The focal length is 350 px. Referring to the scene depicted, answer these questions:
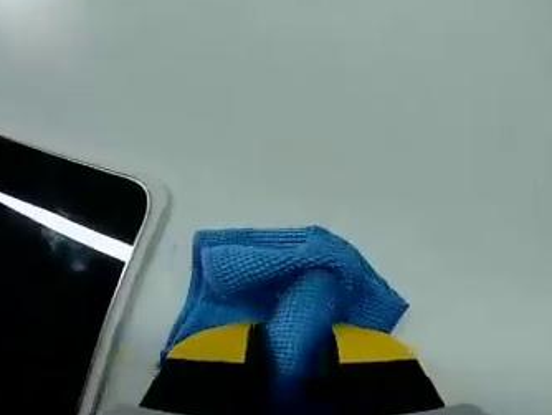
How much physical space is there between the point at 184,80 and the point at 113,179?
0.245 ft

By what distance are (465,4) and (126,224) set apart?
0.309 m

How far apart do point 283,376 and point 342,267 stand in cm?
4.0

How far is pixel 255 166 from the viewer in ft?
0.536

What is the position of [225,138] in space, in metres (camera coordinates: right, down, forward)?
(-0.025, -0.035, 0.170)

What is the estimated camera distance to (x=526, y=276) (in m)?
0.137

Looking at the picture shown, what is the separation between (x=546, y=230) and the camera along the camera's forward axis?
0.146 m

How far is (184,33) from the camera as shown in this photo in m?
0.208

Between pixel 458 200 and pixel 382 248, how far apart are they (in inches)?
1.93

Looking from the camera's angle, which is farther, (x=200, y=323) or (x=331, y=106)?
(x=331, y=106)

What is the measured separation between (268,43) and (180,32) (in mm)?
63

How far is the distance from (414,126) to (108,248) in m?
0.163

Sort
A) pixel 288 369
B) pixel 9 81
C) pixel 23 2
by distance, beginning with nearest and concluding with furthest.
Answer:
pixel 288 369
pixel 9 81
pixel 23 2

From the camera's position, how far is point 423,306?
0.135 m

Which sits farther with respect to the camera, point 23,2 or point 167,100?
point 23,2

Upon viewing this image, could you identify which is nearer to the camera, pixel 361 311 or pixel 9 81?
pixel 361 311

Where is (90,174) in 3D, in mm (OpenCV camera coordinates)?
(-93, -15, 155)

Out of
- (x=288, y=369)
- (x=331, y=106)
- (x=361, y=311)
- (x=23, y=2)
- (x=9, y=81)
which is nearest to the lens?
(x=288, y=369)

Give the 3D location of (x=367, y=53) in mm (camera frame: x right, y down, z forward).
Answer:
(58, -95, 197)

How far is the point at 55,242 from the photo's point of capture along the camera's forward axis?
0.457 feet

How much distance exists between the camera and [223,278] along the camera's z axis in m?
0.111

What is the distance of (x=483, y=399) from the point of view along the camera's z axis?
4.54 inches

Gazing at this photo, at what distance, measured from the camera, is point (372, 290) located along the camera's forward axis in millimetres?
119
